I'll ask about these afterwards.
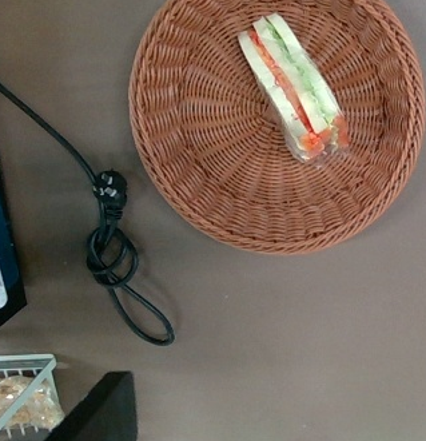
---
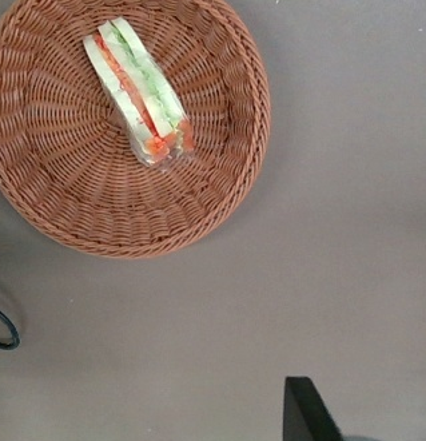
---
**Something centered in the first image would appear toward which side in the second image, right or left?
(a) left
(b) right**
(a) left

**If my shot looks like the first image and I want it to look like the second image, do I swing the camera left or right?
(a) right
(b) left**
(a) right

